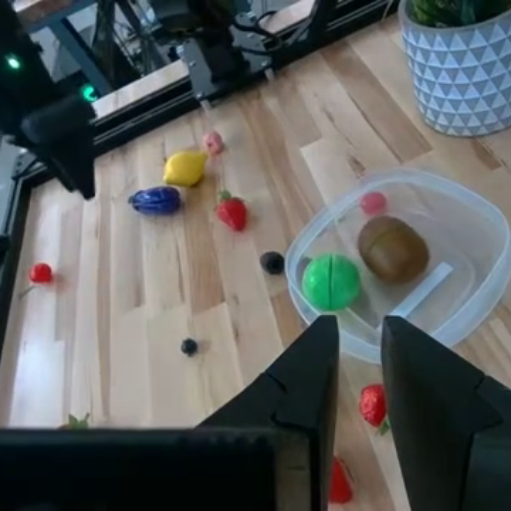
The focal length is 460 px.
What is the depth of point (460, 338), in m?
0.365
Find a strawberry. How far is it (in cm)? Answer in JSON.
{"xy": [232, 207], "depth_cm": 50.3}
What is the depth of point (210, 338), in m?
0.441
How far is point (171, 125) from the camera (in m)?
0.694
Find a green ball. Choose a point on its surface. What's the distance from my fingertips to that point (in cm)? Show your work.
Where the fingertips would meet: at (368, 340), depth ≈ 11.0 cm
Green ball: at (332, 274), depth ≈ 37.9 cm
Forward = object depth - fingertip depth = 37.9 - 11.0 = 26.9 cm
Right of the fingertips ≈ -0.4 cm
Down from the fingertips ≈ -0.7 cm
Total distance = √(forward² + right² + down²) = √(26.9² + (-0.4)² + (-0.7)²) = 26.9 cm
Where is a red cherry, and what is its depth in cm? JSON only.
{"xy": [40, 274], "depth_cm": 55.6}
